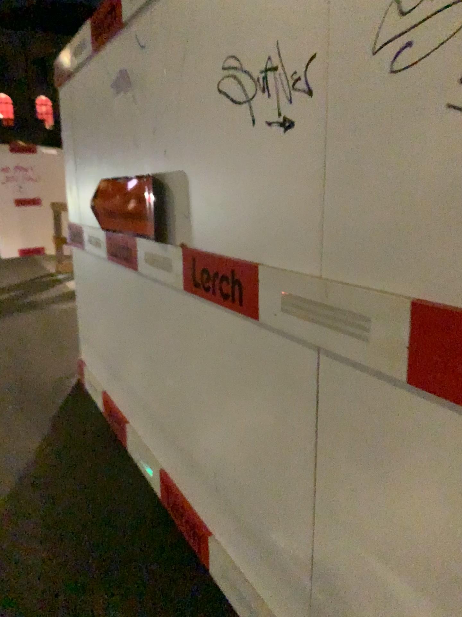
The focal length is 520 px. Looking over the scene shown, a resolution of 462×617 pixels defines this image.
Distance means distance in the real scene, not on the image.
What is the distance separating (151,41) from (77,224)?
1426 mm

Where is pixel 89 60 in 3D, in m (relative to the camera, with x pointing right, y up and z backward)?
(-0.69, 1.18, -2.53)

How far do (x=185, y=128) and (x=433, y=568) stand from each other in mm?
1346

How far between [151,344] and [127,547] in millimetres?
774

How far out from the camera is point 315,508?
3.98 feet

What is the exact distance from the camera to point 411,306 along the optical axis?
856 mm

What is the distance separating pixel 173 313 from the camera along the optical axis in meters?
1.89

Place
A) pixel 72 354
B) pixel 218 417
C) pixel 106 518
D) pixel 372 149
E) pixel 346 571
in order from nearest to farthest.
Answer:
pixel 372 149 → pixel 346 571 → pixel 218 417 → pixel 106 518 → pixel 72 354

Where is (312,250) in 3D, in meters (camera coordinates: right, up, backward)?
(0.18, 0.11, -1.12)

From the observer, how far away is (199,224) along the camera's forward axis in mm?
1633

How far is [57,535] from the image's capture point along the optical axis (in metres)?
2.03

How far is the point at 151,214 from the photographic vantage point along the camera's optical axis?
1939mm

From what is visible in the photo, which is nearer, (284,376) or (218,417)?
(284,376)

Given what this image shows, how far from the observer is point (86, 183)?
2.83 metres

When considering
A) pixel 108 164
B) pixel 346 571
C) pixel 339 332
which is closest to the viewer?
pixel 339 332

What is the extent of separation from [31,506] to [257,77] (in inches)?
76.7

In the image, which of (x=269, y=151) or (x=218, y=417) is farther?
(x=218, y=417)

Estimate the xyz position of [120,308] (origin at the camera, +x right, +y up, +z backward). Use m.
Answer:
(-0.54, -0.03, -2.54)

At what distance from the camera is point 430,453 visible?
2.90ft

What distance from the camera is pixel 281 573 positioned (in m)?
1.39

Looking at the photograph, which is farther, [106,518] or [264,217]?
[106,518]

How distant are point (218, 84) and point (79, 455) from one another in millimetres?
1970

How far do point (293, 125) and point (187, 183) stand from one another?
62 centimetres
